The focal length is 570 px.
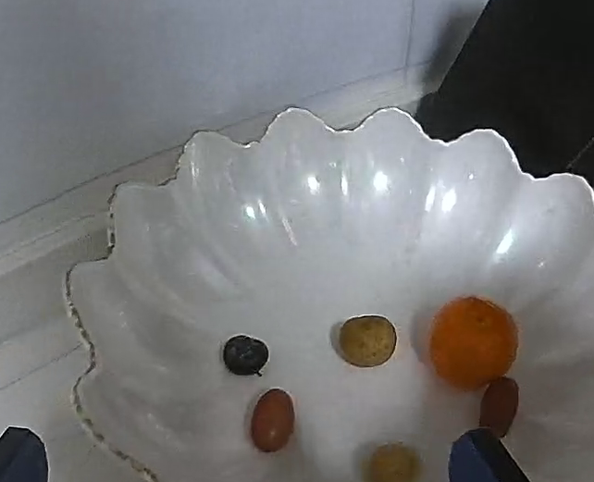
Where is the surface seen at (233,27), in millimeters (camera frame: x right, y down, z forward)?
(-34, -120, 303)

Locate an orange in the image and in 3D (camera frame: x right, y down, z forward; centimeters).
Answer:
(475, 341), at (8.3, 4.5, 25.1)

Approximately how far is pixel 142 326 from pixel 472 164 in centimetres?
21.5

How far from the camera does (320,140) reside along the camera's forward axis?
13.35 inches

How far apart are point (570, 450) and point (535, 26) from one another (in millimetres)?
235

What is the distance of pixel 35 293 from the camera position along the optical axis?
28.4cm

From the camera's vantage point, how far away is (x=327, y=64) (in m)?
0.369

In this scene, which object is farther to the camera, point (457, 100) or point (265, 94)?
point (457, 100)

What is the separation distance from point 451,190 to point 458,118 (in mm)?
68

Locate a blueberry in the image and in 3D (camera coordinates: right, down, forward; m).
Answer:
[246,355], at (-0.023, 0.053, 0.261)

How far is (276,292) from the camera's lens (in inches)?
12.01

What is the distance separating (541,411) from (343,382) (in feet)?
0.328

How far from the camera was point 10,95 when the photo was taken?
0.235 meters

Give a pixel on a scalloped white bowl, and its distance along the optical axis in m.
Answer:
[579, 244], 0.295 m

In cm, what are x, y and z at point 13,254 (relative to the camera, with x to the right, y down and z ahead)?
(-14.7, 0.6, 27.1)

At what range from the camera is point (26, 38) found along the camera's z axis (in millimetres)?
226

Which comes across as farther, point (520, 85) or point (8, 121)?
point (520, 85)

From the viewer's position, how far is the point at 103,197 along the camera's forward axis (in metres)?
0.302

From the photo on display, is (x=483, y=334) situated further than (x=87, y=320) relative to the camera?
Yes

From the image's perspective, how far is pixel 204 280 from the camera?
0.962ft
